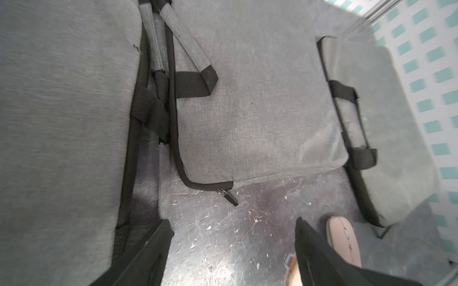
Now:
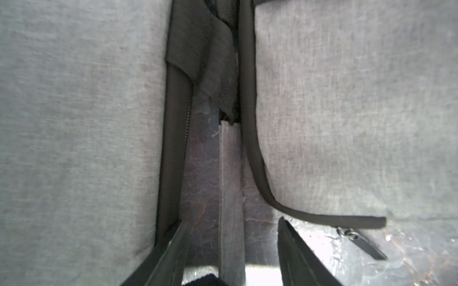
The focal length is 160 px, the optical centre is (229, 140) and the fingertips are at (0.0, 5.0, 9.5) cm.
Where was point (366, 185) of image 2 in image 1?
[223, 167]
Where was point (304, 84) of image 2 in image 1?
[197, 130]
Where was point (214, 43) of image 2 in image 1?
[155, 107]
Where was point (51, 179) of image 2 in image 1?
[50, 175]
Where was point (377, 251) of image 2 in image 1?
[233, 200]
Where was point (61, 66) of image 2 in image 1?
[64, 114]
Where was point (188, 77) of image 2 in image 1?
[141, 122]
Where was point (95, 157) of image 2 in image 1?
[83, 162]
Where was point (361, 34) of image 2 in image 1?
[217, 112]
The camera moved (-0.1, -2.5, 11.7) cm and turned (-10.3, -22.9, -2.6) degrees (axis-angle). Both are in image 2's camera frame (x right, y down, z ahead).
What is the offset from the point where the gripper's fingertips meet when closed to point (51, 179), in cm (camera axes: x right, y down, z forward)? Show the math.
Match in image 1: (50, 175)
Lens distortion: small
Corrected for the turn = (50, 175) rotated by (10.3, 22.9, 2.6) degrees = (154, 135)
Disparity in x = 154 - 51 = 103 px
Pixels from centre = 154 - 229 = -75 px
Depth = (focal length * move right - pixels from centre * move ahead) / disparity = (160 * (-0.1) - (-75) * 11.7) / 103 = (-16 - (-877.5)) / 103 = 861.5 / 103 = 8.4 cm
Right of the camera: about -9.4 cm
Down from the camera: about 1.9 cm
Offset = (right, down, depth) - fingertips = (-9.4, 1.9, 8.4) - (0.0, 5.0, 9.5) = (-9.4, -3.1, -1.1) cm
Between the fingers? no
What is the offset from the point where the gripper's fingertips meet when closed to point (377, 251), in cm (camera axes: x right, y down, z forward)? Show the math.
Match in image 1: (233, 200)
Lens distortion: small
Corrected for the turn = (233, 200) rotated by (10.3, 22.9, 2.6) degrees = (297, 174)
Disparity in x = 297 - 377 = -80 px
Pixels from centre = 297 - 229 = 68 px
Depth = (focal length * move right - pixels from centre * move ahead) / disparity = (160 * (-0.1) - 68 * 11.7) / (-80) = (-16 - 795.6) / (-80) = -811.6 / (-80) = 10.1 cm
Right of the camera: about 9.3 cm
Down from the camera: about 6.6 cm
Offset = (right, down, depth) - fingertips = (9.3, 6.6, 10.1) - (0.0, 5.0, 9.5) = (9.3, 1.6, 0.6) cm
Between the fingers? no
